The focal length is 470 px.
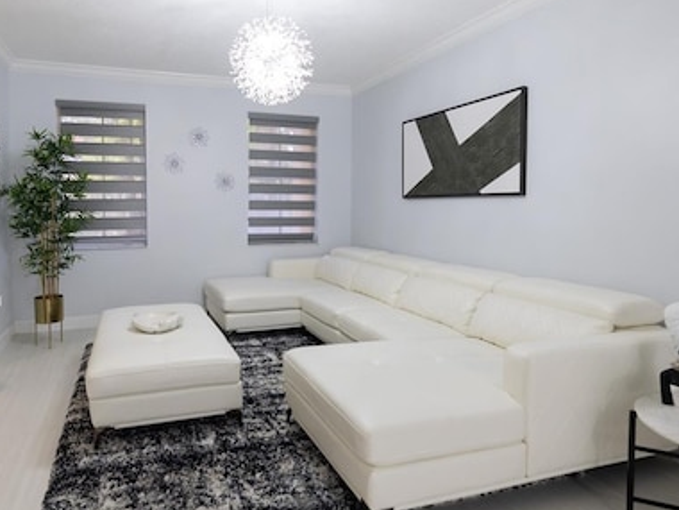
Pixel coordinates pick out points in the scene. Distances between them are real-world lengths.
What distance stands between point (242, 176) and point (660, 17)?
3.87 metres

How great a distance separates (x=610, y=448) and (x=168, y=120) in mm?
4591

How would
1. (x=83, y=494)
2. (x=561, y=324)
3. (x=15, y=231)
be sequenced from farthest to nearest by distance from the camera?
1. (x=15, y=231)
2. (x=561, y=324)
3. (x=83, y=494)

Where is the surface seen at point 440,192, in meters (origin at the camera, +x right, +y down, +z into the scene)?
(0.86, -0.56, 4.25)

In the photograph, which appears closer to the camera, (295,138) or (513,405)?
(513,405)

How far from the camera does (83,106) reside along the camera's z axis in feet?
15.0

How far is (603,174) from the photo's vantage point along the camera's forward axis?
2.94 m

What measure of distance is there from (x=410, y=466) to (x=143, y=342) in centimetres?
179

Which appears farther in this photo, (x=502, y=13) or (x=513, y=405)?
(x=502, y=13)

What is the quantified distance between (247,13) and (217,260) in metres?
2.74

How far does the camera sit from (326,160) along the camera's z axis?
572cm

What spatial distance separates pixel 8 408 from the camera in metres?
2.87

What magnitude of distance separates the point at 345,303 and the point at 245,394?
4.05 ft

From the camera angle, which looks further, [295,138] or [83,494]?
[295,138]

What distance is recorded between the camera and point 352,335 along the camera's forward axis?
3.56 metres

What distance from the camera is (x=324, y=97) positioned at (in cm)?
561

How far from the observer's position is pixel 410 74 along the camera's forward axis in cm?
462

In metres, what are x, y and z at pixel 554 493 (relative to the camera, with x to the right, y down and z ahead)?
(0.95, 1.06, 2.30)

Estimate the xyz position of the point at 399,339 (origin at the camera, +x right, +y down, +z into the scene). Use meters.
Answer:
(0.36, 0.52, 3.08)

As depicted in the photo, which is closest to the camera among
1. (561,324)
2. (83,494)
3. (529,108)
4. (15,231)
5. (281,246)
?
(83,494)

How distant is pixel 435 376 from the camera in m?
2.28

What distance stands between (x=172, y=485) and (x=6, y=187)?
3.38m

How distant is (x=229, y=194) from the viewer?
5.22m
